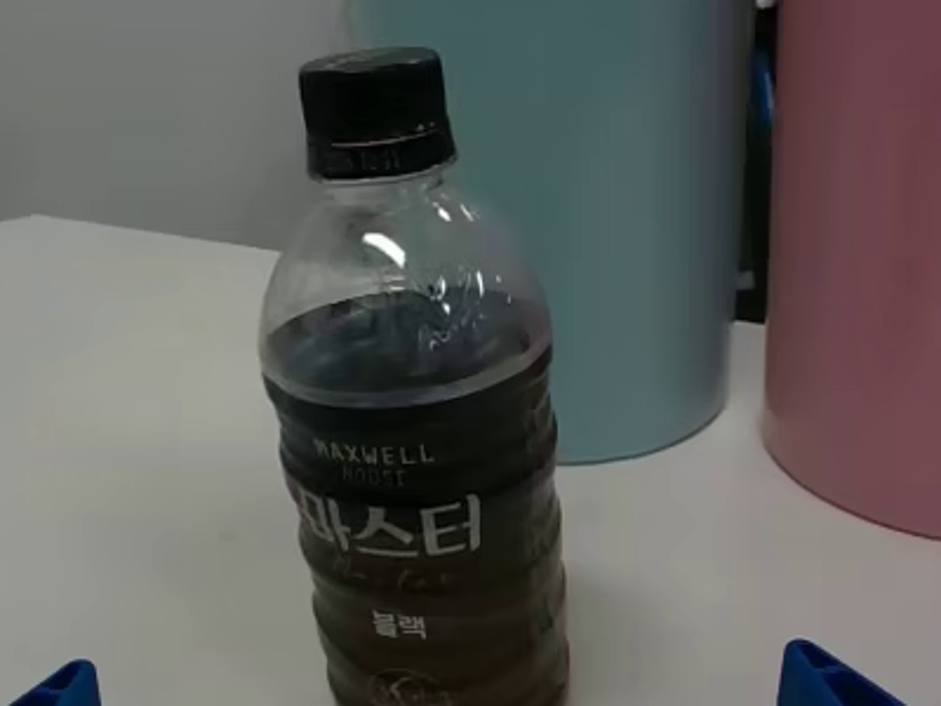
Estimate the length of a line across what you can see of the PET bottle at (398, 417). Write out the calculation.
Actual span ~ 6.3 cm
Edges: (279, 424), (554, 409)
Span in the image = sqrt((554 - 279)**2 + (424 - 409)**2) = 275 px
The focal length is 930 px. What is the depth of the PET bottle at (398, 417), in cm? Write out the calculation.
Distance from the camera = focal length * actual span / span in the image = 930 * 6.3 / 275 = 21.3 cm
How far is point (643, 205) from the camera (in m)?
0.333
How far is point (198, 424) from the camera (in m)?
0.453
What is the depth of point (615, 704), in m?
0.270
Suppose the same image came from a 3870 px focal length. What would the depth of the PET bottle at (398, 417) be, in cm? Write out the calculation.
Distance from the camera = focal length * actual span / span in the image = 3870 * 6.3 / 275 = 88.7 cm
